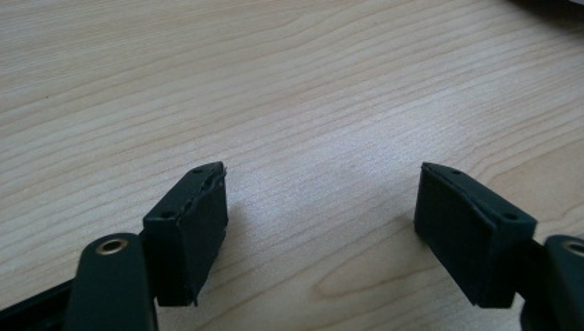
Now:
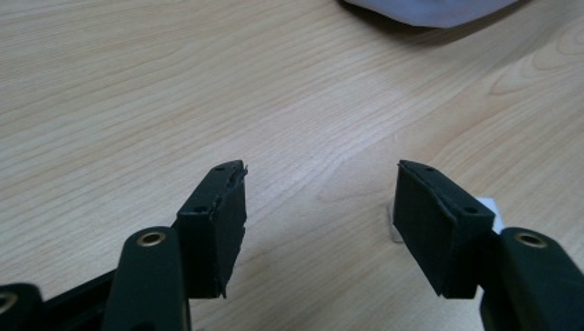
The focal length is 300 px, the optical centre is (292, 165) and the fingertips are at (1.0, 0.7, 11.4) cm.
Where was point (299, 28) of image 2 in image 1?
[433, 6]
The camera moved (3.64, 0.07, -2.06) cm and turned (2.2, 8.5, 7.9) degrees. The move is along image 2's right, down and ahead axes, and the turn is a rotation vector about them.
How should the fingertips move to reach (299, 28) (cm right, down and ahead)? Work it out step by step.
In image 1: (433, 6)
Lens distortion: small
Corrected for the turn = (433, 6) rotated by (-2.2, -8.5, -7.9) degrees = (360, 14)
Disparity in x = 360 - 299 = 61 px
Pixels from centre = 360 - 292 = 68 px
Depth = (focal length * move right - pixels from centre * move ahead) / disparity = (300 * 3.64 - 68 * (-2.06)) / 61 = (1092 - (-140.08)) / 61 = 1232.08 / 61 = 20.2 cm
Right of the camera = (x - centre x) * depth / focal length = (299 - 292) * 20.2 / 300 = 0.5 cm
Down from the camera = (y - centre y) * depth / focal length = (28 - 165) * 20.2 / 300 = -9.2 cm
Offset = (right, down, depth) - fingertips = (0.5, -9.2, 20.2) - (1.0, 0.7, 11.4) = (-0.5, -9.9, 8.8) cm
Between the fingers? no
